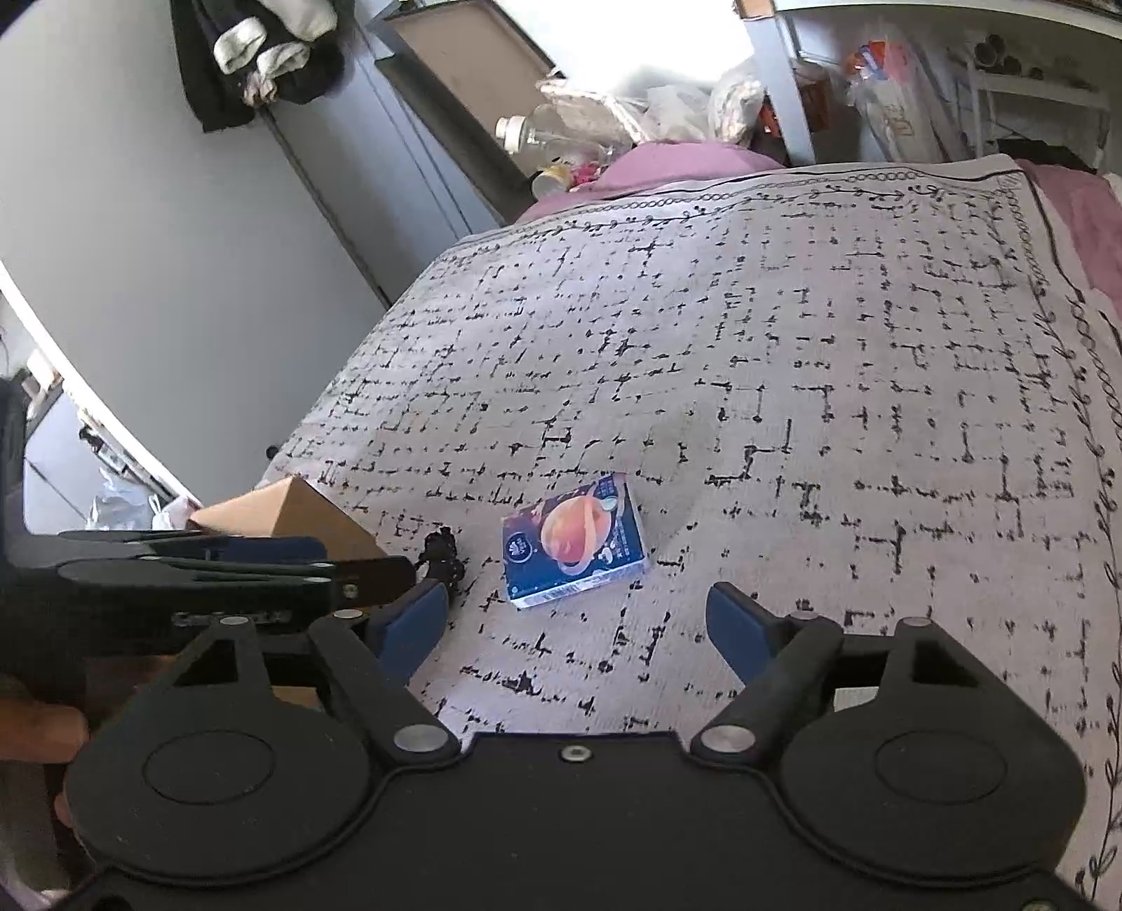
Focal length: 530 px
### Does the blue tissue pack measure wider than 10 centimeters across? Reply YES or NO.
NO

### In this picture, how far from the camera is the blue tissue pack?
Around 25.4 centimeters

